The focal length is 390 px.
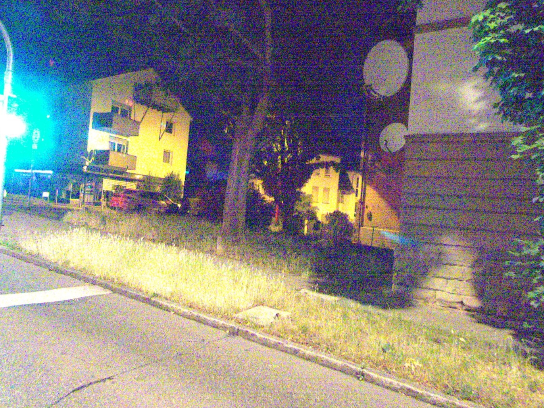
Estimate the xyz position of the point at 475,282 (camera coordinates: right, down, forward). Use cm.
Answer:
(341, 127, 668)

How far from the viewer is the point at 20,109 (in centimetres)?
921

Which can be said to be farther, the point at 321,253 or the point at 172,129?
the point at 172,129

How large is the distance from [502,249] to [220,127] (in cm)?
1843

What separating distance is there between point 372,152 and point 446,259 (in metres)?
16.0

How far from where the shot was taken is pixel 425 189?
720 centimetres

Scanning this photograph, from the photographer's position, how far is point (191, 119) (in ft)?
126

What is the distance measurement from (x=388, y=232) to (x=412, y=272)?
1361cm

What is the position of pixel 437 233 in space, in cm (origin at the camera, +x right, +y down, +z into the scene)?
(296, 51, 708)

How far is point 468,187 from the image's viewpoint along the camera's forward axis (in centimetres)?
686

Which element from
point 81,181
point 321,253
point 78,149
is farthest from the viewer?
point 81,181

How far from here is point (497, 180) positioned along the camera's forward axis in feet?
21.9

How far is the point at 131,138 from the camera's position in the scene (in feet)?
106

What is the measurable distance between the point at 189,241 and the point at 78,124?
23.4 m

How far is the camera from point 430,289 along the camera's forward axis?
7030 mm

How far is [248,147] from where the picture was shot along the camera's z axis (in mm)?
11972

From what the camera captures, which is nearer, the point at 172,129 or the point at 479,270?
the point at 479,270

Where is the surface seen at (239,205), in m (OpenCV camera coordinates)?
(-1.02, 0.04, 12.06)

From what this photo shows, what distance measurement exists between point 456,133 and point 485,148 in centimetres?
55

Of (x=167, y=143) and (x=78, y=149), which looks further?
(x=167, y=143)

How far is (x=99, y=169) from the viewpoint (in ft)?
106

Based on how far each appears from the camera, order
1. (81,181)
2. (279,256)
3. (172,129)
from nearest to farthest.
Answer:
(279,256), (81,181), (172,129)

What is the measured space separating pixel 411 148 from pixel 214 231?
6.87 meters
